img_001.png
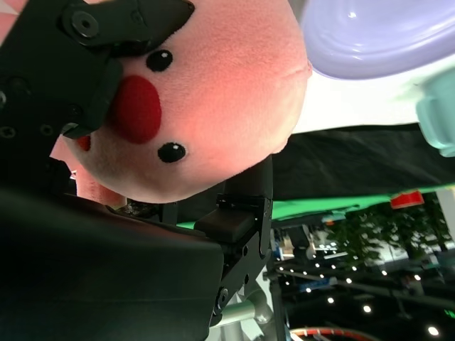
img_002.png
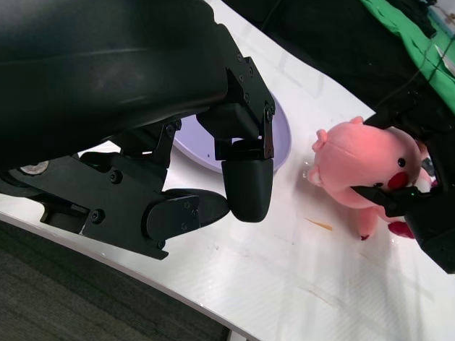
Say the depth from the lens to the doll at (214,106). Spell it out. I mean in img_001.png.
eight centimetres
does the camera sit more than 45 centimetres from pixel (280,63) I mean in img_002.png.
yes
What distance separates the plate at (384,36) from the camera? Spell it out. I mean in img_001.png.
twenty-four centimetres
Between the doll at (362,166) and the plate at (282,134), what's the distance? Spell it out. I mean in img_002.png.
twelve centimetres
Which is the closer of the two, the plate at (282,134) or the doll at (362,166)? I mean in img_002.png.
the doll
